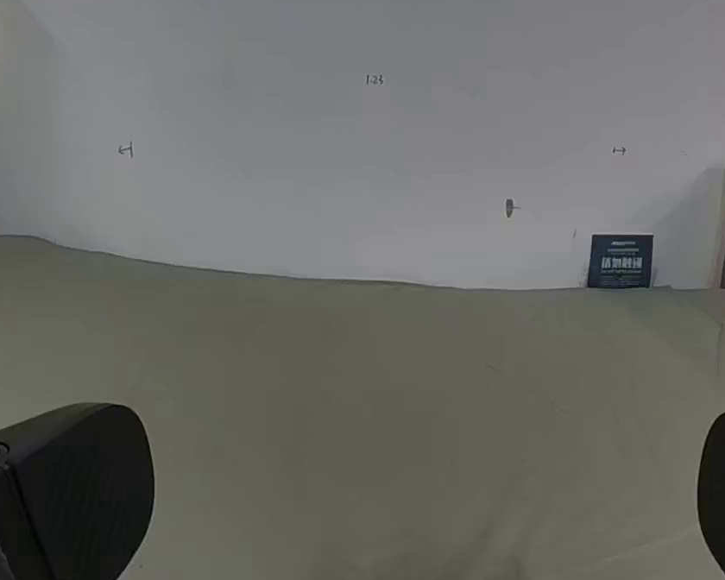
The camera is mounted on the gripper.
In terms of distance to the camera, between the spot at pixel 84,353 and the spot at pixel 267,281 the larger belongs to the spot at pixel 267,281.
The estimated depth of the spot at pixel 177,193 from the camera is 119 cm.
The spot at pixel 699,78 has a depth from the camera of 96 cm.
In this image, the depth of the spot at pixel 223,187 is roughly 117 cm.
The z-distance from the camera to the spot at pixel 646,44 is 95 cm.
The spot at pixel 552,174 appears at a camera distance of 109 cm.
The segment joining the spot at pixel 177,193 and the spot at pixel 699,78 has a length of 138 cm.
